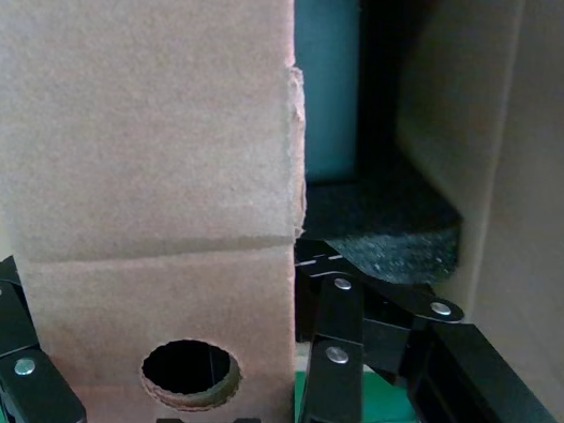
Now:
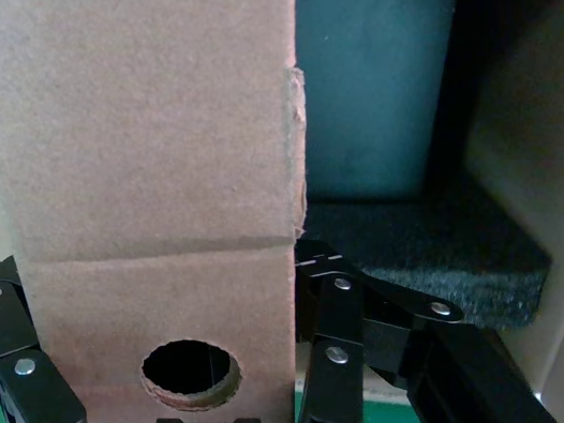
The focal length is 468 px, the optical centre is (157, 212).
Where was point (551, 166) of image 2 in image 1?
[454, 137]
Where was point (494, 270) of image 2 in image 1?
[414, 231]
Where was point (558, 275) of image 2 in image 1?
[468, 231]
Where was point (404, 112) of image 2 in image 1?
[330, 102]
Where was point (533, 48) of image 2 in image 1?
[431, 37]
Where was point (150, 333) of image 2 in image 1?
moved
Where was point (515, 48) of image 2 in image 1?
[419, 38]
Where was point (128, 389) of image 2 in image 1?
moved
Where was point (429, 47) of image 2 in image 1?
[343, 43]
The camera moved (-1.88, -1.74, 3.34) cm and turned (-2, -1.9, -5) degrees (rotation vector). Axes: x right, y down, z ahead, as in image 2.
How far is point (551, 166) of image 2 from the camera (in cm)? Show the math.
Match in image 1: (454, 137)
Lens distortion: small
Corrected for the turn = (454, 137) rotated by (2, 1.9, 5) degrees = (484, 146)
Shift in x = 484 - 551 = -67 px
Pixels from centre = 484 - 157 = 327 px
Depth = (focal length * move right - pixels from centre * move ahead) / shift = (468 * (-1.88) - 327 * 3.34) / (-67) = (-879.84 - 1092.18) / (-67) = -1972.02 / (-67) = 29.4 cm
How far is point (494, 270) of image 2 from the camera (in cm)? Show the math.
Match in image 1: (414, 231)
Lens distortion: small
Corrected for the turn = (414, 231) rotated by (2, 1.9, 5) degrees = (432, 238)
Shift in x = 432 - 494 = -62 px
Pixels from centre = 432 - 157 = 275 px
Depth = (focal length * move right - pixels from centre * move ahead) / shift = (468 * (-1.88) - 275 * 3.34) / (-62) = (-879.84 - 918.5) / (-62) = -1798.34 / (-62) = 29.0 cm
